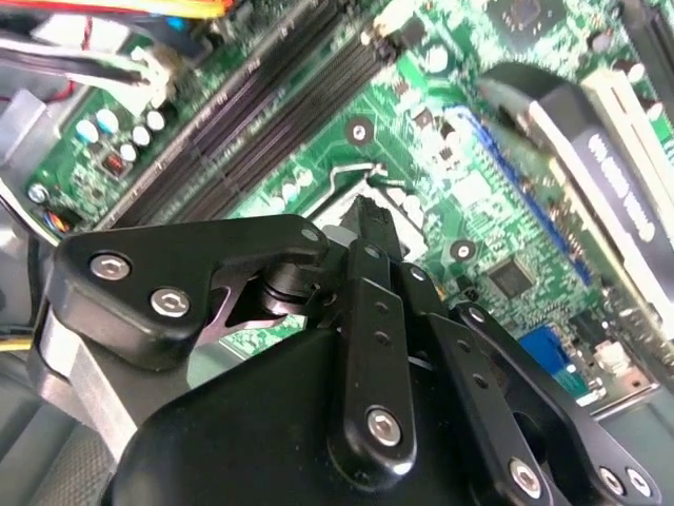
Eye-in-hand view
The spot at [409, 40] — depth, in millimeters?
132 millimeters
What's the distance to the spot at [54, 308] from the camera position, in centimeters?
7.1 centimeters
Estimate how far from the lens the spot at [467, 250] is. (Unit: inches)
7.7 inches
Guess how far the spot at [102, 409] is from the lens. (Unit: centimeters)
6.9 centimeters
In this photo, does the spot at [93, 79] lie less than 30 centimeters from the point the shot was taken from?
yes
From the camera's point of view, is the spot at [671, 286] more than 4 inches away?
yes
